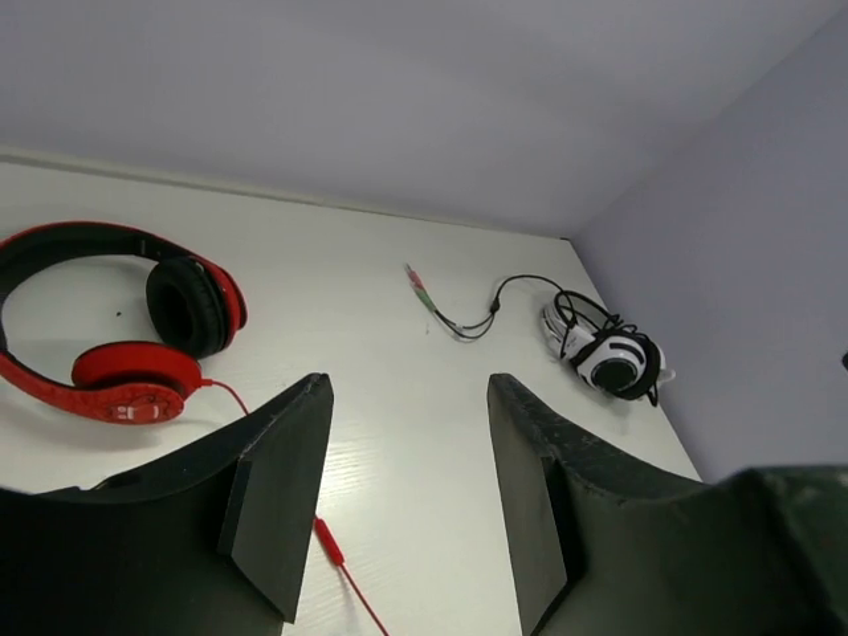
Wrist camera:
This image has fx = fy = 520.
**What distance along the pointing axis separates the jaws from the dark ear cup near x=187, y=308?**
Roughly 191 millimetres

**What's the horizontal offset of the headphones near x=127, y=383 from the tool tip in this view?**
201 millimetres to the left

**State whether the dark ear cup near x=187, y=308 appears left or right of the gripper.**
Left

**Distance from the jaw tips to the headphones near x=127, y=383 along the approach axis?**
Roughly 112 millimetres

